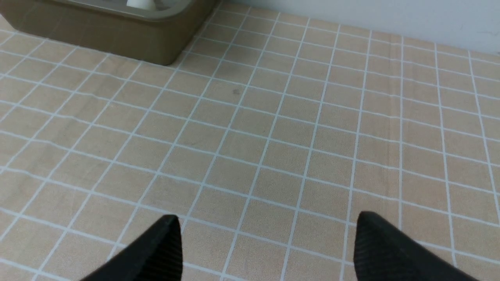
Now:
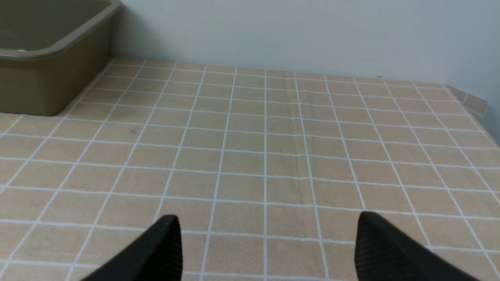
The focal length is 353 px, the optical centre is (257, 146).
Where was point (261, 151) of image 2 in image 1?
[354, 131]
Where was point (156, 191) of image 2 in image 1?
[254, 159]
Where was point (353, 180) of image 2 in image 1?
[444, 178]
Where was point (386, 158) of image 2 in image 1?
[485, 158]
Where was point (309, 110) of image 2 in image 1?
[412, 88]
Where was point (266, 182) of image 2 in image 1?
[354, 167]
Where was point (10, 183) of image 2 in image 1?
[135, 131]
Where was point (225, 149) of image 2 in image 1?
[318, 123]
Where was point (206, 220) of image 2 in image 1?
[295, 196]
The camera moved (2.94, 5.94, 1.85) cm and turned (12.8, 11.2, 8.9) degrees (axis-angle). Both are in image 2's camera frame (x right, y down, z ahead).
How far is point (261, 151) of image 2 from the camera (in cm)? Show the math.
Same point in image 1: (354, 131)
Lens distortion: small
With the camera's turn undone = (354, 131) rotated by (-12.8, -11.2, -8.9) degrees = (286, 200)
Shift in y = 200 - 151 = 49 px
Pixels from centre = 200 - 146 = 54 px
Depth = (focal length * move down - pixels from centre * move ahead) / shift = (353 * 5.94 - 54 * 1.85) / 49 = (2096.82 - 99.9) / 49 = 1996.92 / 49 = 40.8 cm
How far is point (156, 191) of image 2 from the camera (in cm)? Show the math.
Same point in image 1: (254, 159)
Lens distortion: small
With the camera's turn undone = (254, 159) rotated by (-12.8, -11.2, -8.9) degrees = (191, 247)
Shift in y = 247 - 191 = 56 px
Pixels from centre = 247 - 146 = 101 px
Depth = (focal length * move down - pixels from centre * move ahead) / shift = (353 * 5.94 - 101 * 1.85) / 56 = (2096.82 - 186.85) / 56 = 1909.97 / 56 = 34.1 cm
